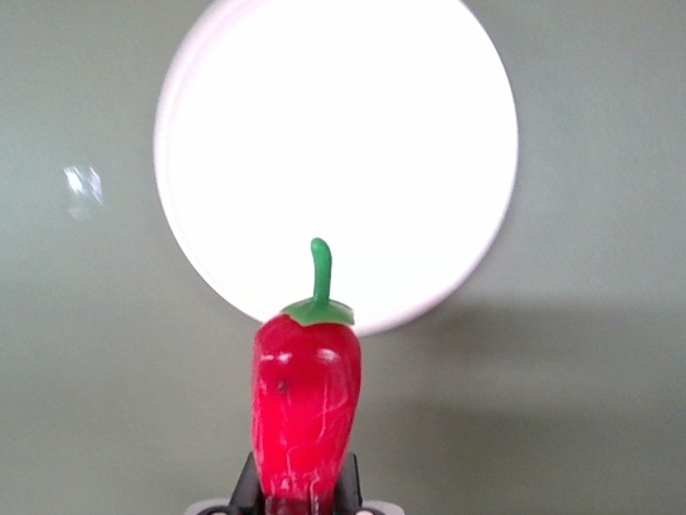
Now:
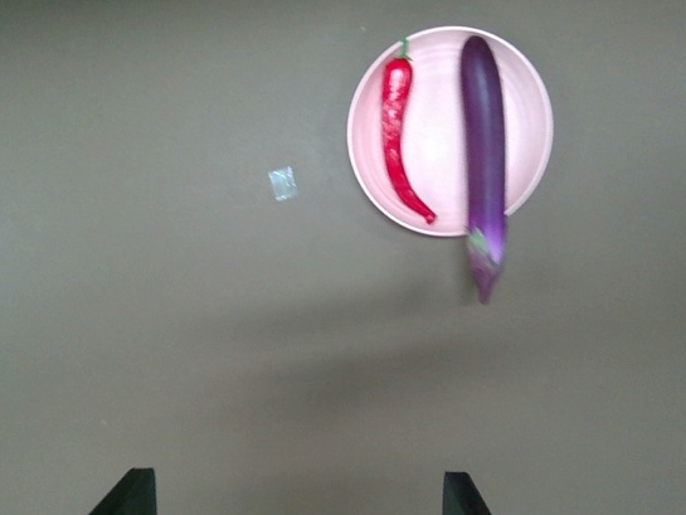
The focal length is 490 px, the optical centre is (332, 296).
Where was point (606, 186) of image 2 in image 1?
[608, 305]
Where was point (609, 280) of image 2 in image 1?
[582, 478]
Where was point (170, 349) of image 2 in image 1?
out of view
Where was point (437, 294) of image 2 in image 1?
hidden
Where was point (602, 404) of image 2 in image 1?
out of view
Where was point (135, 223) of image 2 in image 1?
out of view
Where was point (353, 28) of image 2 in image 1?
out of view
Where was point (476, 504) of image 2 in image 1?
on the gripper
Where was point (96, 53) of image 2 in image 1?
out of view
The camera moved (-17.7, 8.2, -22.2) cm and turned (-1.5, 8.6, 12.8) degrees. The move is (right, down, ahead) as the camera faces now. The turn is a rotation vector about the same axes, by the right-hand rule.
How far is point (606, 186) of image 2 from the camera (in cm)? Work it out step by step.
Same point in image 1: (608, 305)
Lens distortion: small
Without the rotation = (608, 305) rotated by (1.5, -8.6, -12.8) degrees = (513, 243)
Shift in x = 513 - 606 = -93 px
Pixels from centre = 513 - 332 = 181 px
Depth = (focal length · move right - pixels from centre · move ahead) / shift = (490 · (-17.7) - 181 · (-22.2)) / (-93) = (-8673 - (-4018.2)) / (-93) = -4654.8 / (-93) = 50.1 cm
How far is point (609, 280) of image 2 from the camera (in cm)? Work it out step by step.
Same point in image 1: (582, 478)
Lens distortion: small
Without the rotation = (582, 478) rotated by (1.5, -8.6, -12.8) degrees = (524, 405)
Shift in y = 405 - 280 = 125 px
Pixels from centre = 405 - 296 = 109 px
Depth = (focal length · move down - pixels from centre · move ahead) / shift = (490 · 8.2 - 109 · (-22.2)) / 125 = (4018 - (-2419.8)) / 125 = 6437.8 / 125 = 51.5 cm
